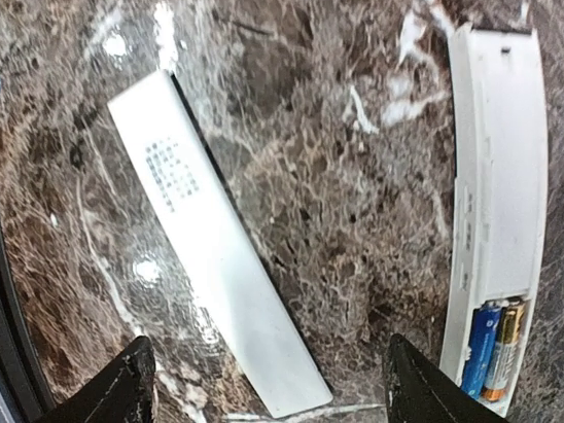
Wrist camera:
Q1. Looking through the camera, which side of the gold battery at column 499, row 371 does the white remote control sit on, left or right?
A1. left

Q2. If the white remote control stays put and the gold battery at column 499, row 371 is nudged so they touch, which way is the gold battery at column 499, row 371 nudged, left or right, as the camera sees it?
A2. left

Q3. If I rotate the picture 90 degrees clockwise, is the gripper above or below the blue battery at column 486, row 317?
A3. above

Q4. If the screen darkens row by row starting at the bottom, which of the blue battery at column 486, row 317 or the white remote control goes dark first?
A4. the blue battery

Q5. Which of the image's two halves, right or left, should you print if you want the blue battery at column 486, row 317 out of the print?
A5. left

